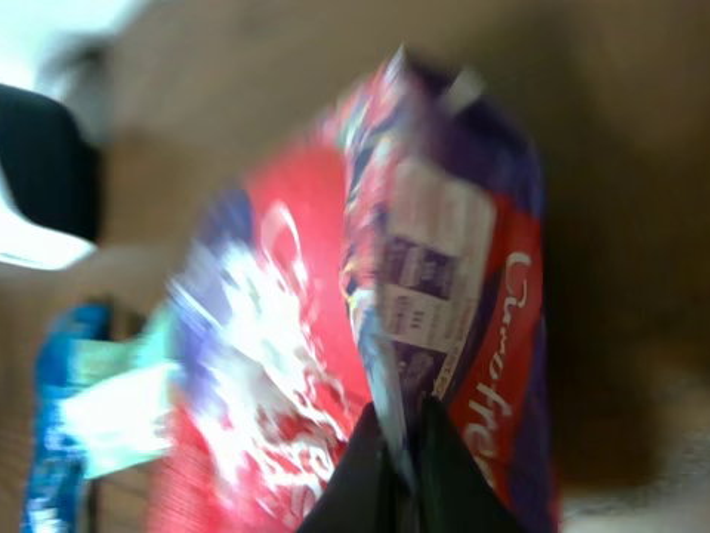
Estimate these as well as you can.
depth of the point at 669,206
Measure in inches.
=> About 4.7in
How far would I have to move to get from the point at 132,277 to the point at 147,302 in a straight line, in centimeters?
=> About 2.7cm
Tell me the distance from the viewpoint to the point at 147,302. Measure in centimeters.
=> About 30.7cm
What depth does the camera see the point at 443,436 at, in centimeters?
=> About 7.6cm
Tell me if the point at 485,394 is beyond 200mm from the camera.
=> No
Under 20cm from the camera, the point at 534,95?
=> Yes
